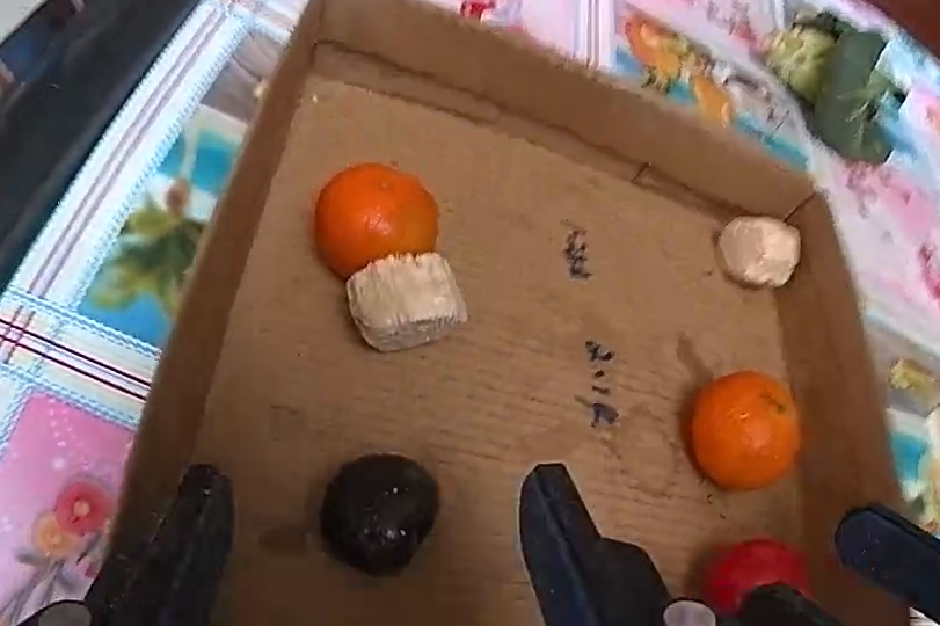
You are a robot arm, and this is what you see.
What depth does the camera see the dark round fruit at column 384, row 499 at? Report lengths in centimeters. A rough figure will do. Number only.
14
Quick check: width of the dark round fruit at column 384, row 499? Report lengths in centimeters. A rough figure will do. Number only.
2
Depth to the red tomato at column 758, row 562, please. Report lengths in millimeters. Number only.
155
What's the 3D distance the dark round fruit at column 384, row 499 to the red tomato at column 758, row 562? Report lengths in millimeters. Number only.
101
